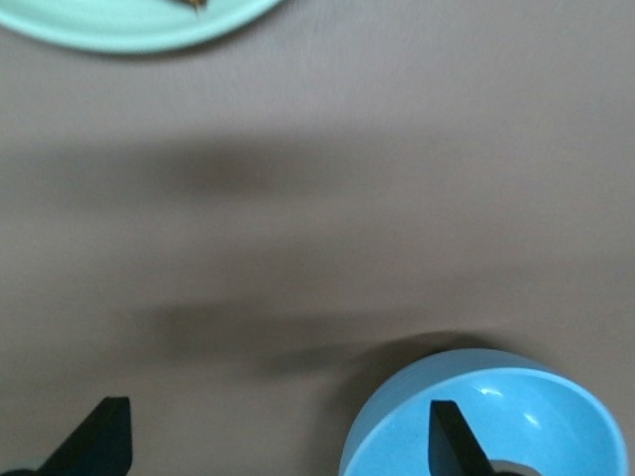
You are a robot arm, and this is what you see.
Guess how far pixel x=427, y=222 is from the lens.
=> 10 inches.
Estimate the real-world distance between pixel x=550, y=158 and pixel x=223, y=208.
=> Best guess: 6 inches.
How far away from the viewer does pixel x=247, y=47 sit?
=> Roughly 8 inches.
Estimate the camera's range to pixel x=209, y=170.
=> 9 inches, roughly.
Which is the closer of the two, pixel x=181, y=188 or pixel x=123, y=427?
=> Pixel x=123, y=427, by the look of it.
